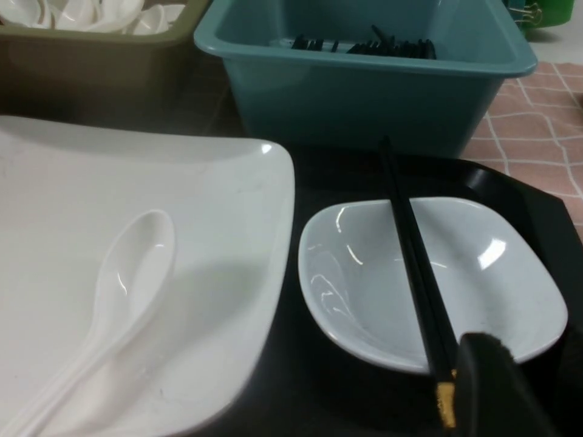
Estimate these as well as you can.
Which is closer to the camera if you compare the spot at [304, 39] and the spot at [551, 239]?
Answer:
spot at [551, 239]
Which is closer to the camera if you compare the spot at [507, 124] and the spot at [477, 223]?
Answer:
spot at [477, 223]
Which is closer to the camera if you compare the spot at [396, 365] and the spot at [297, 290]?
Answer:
spot at [396, 365]
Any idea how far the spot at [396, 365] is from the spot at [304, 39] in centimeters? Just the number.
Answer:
47.4
